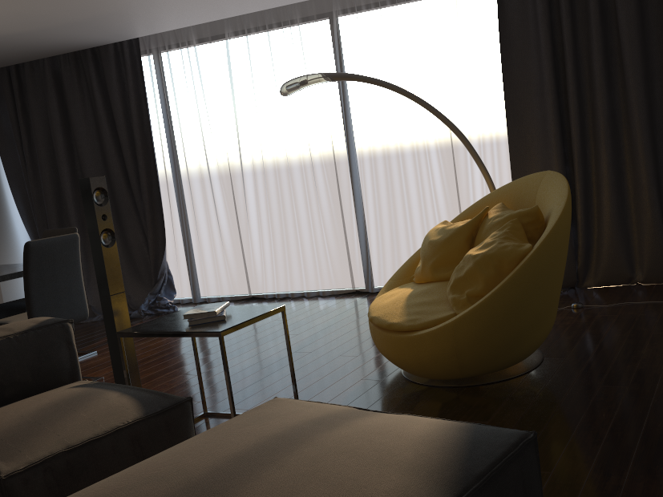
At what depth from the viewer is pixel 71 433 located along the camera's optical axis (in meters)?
2.52

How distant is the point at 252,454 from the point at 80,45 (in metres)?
5.52

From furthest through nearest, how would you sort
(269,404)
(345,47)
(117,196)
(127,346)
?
(117,196) > (345,47) > (127,346) > (269,404)

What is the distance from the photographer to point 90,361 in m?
5.41

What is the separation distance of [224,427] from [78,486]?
52 centimetres

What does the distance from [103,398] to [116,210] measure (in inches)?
187

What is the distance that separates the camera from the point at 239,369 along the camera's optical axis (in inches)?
178

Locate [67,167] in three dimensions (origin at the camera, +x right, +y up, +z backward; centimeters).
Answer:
(-256, 80, -732)

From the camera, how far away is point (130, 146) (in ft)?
23.1

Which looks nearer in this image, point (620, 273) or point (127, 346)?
point (127, 346)

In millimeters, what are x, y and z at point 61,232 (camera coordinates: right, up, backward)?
(-2014, 128, -5646)

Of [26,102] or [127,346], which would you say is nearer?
[127,346]

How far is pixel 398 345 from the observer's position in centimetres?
344

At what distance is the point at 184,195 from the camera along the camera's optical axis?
278 inches

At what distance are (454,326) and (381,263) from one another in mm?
3140

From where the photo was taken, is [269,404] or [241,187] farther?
[241,187]

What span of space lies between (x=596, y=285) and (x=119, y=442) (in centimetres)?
386

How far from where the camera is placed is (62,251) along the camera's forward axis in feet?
15.0

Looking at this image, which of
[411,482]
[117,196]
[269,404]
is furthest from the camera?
[117,196]

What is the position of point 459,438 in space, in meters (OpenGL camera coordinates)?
(0.35, -0.52, -1.91)

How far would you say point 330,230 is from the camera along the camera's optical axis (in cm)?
642

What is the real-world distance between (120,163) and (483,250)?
4729mm

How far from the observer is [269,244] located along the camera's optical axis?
677 centimetres
